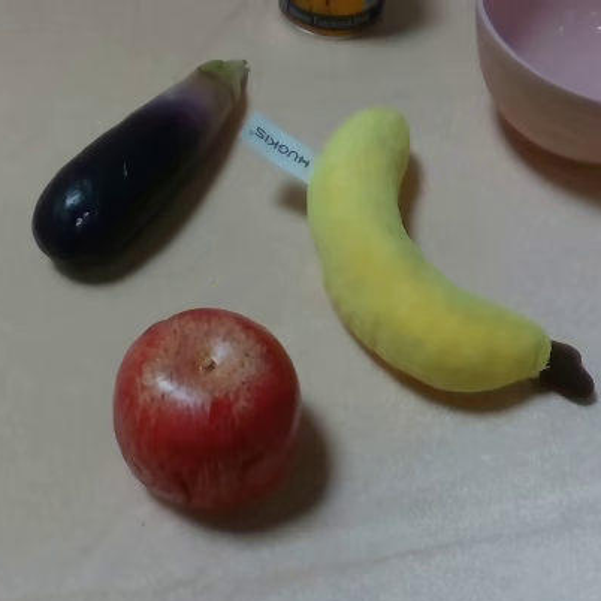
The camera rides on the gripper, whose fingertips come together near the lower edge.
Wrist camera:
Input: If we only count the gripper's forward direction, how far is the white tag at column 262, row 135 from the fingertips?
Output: 34.6 cm
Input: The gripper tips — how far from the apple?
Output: 21.2 cm
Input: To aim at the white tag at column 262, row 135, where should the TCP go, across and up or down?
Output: 3.0 cm left, then 0.5 cm up
